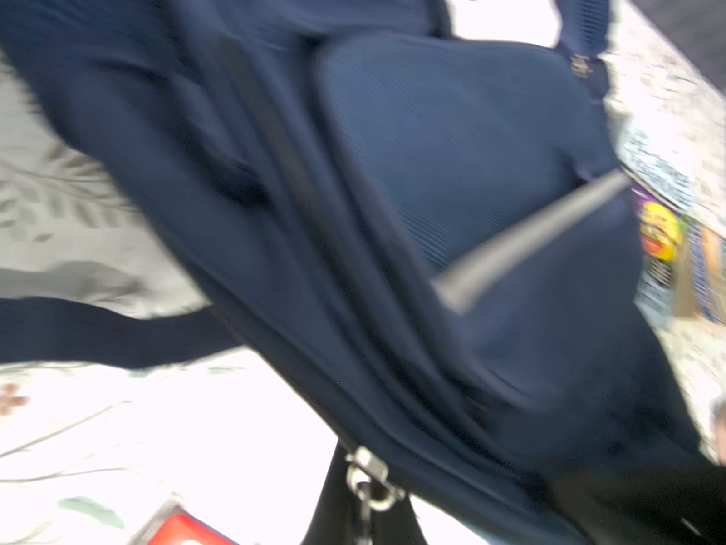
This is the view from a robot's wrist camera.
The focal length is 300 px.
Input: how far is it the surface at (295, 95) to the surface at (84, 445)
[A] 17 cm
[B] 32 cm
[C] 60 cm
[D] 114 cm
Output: [A]
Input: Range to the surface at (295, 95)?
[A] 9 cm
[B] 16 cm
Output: [A]
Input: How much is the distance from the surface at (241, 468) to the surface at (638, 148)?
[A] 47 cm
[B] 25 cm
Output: [A]
